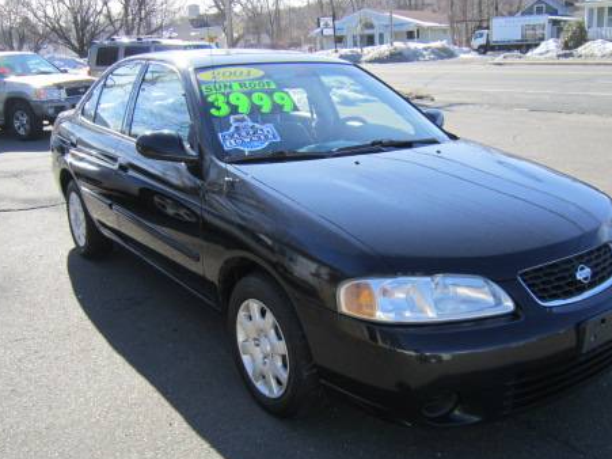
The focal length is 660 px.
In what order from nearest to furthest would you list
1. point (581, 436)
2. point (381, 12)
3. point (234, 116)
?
point (581, 436) < point (234, 116) < point (381, 12)

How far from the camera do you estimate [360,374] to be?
97.8 inches

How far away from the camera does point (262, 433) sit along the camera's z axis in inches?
117

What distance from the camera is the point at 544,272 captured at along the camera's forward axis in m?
2.52

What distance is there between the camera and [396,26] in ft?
239

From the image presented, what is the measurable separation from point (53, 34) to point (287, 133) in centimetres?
3130

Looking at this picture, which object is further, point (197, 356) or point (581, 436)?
point (197, 356)

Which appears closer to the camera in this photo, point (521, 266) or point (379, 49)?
point (521, 266)

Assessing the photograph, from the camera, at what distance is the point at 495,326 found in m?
2.38

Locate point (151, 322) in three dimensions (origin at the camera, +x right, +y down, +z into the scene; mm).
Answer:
(-981, 591, 4230)

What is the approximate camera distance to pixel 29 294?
4854 mm

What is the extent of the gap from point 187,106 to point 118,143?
94 centimetres

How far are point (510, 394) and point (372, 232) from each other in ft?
2.62

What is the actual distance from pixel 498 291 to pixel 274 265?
919mm

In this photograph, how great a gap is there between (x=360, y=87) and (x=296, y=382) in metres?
2.23

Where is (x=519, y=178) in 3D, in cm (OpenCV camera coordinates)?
(106, -25, 325)

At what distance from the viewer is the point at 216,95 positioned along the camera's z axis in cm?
364

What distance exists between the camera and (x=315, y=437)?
9.60ft

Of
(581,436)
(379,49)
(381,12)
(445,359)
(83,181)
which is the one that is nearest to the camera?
(445,359)

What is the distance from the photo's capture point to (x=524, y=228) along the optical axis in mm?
2655

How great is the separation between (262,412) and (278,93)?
179 cm

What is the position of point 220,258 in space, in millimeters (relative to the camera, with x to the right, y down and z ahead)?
(-412, 141, 3212)

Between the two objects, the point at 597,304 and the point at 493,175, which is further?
the point at 493,175
